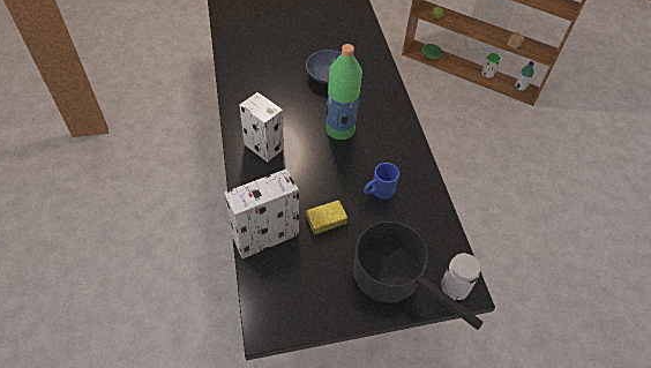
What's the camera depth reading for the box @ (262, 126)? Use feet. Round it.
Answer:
I'd estimate 5 feet.
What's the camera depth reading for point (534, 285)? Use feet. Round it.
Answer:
I'd estimate 8 feet.
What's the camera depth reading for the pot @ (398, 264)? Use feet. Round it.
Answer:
I'd estimate 4 feet.
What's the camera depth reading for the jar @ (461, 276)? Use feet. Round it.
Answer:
I'd estimate 4 feet.
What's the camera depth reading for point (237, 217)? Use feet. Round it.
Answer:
I'd estimate 4 feet.
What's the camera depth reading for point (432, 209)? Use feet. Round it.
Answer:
I'd estimate 5 feet.
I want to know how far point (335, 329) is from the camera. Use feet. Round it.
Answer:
Around 4 feet.
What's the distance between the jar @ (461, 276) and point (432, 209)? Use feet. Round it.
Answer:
Straight line: 1 foot.
